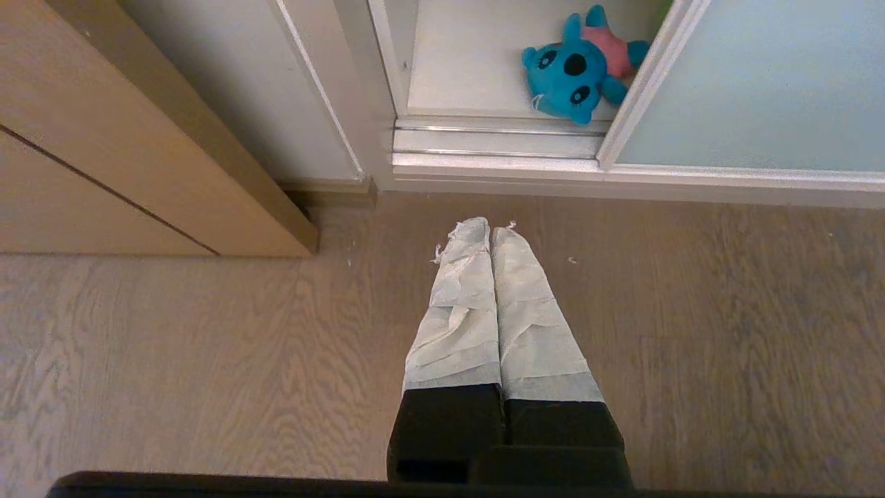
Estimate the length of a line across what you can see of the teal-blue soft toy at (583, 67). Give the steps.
Physical span ≈ 16.7 cm
Opposite edges: (533, 105), (620, 40)
Apparent span = √((620 - 533)² + (105 - 40)²) = 109 px
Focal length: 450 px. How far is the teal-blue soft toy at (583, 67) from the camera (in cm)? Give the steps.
Distance = focal length × physical span / apparent span = 450 × 16.7 / 109 = 68.9 cm
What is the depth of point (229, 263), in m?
0.758
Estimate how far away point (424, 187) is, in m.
0.778
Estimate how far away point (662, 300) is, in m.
0.705
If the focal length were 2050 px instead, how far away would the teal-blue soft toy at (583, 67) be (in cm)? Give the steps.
Distance = focal length × physical span / apparent span = 2050 × 16.7 / 109 = 314.1 cm
